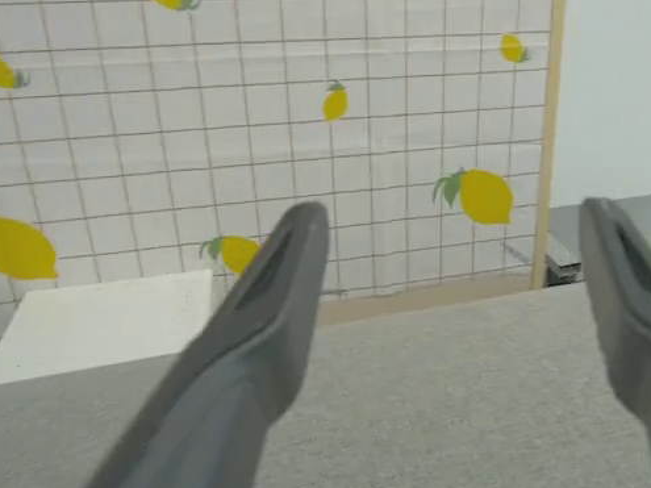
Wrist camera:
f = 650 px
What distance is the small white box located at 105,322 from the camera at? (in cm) 78.9 centimeters
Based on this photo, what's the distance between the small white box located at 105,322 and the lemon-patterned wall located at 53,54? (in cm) 30.2 centimeters
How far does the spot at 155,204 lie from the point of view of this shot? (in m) 0.822 meters
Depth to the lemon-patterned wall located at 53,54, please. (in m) 0.726 meters
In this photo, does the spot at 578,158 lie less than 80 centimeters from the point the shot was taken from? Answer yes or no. no
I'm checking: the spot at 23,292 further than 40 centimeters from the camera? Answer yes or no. yes
